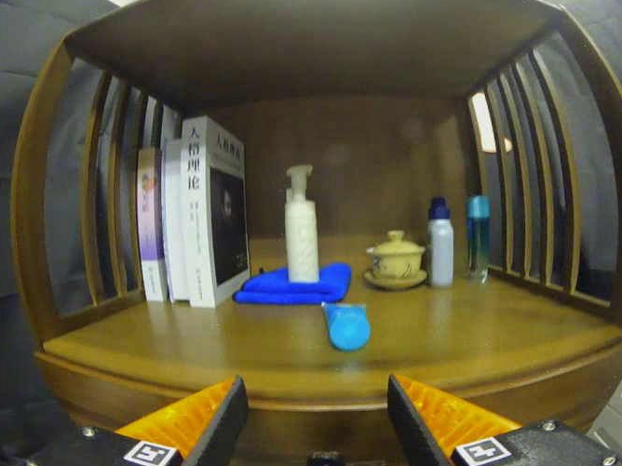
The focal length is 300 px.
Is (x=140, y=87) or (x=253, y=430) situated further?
(x=140, y=87)

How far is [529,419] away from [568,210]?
0.24m

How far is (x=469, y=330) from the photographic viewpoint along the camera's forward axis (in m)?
0.23

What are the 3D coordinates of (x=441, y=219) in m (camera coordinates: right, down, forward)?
(0.176, -0.022, 0.386)

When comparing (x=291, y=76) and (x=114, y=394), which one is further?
(x=291, y=76)

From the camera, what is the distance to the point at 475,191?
48.2cm

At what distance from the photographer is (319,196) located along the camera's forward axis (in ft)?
1.66

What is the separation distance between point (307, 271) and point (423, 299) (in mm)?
155

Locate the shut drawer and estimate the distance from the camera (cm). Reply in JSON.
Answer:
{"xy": [307, 440], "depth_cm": 13.9}

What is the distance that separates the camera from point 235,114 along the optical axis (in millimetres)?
503

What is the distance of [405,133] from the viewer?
490mm

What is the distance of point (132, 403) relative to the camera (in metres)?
0.15

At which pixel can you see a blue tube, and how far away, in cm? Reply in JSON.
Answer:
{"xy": [347, 326], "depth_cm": 21.2}

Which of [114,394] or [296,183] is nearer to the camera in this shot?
[114,394]

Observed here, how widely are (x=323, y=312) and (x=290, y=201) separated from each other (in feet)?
0.59

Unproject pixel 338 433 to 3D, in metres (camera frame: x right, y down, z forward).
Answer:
(0.016, 0.131, 0.138)

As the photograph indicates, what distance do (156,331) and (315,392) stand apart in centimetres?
18.1

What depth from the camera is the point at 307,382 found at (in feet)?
0.55

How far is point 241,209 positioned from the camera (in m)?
0.47
